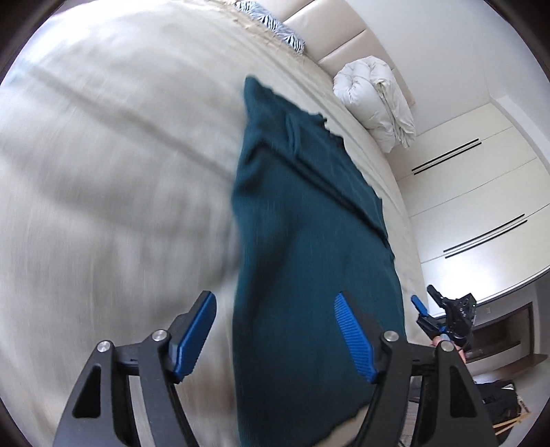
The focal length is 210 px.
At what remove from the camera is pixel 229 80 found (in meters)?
0.258

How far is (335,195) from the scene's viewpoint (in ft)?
1.069

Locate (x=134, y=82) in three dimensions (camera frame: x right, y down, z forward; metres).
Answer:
(-0.145, -0.159, 0.135)

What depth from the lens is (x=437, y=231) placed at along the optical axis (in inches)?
55.61

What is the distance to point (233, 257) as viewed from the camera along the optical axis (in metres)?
0.167

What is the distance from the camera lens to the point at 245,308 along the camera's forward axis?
5.85 inches

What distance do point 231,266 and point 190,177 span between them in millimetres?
82

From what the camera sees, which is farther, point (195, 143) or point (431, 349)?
point (195, 143)

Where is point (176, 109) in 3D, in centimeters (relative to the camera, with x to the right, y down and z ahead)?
(-10.1, -12.9, 16.8)

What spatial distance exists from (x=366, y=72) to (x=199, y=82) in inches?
53.14

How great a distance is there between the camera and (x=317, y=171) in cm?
29.7

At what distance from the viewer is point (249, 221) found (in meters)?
0.179

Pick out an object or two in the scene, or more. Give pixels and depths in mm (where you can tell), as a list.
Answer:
- sweater [309,240]
- bed [102,171]: 105 mm
- headboard [329,41]
- rolled white duvet [374,100]: 963 mm

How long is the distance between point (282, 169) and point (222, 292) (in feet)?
0.533

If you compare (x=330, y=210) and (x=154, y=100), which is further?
(x=330, y=210)

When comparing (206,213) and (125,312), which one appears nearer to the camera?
(125,312)

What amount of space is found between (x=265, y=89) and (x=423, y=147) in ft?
7.480

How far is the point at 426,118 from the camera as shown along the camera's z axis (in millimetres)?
1564
